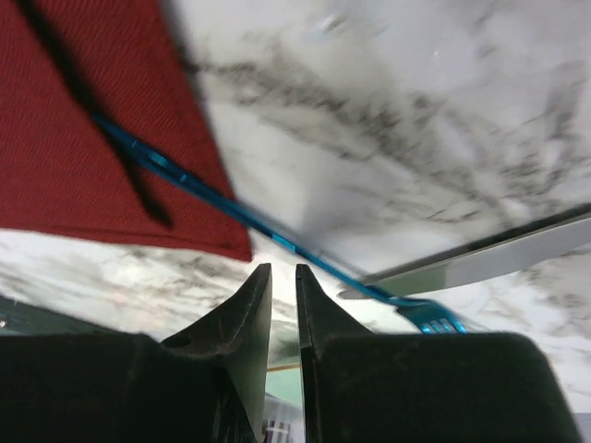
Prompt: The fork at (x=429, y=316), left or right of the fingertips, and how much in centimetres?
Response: Right by 7.3 cm.

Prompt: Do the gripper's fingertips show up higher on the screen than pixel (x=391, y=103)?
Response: No.

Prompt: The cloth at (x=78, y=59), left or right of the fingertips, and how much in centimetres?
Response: Left by 5.0 cm.

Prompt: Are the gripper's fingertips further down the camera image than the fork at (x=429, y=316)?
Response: No.

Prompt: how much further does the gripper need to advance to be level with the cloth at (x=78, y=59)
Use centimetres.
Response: 1.1 cm.

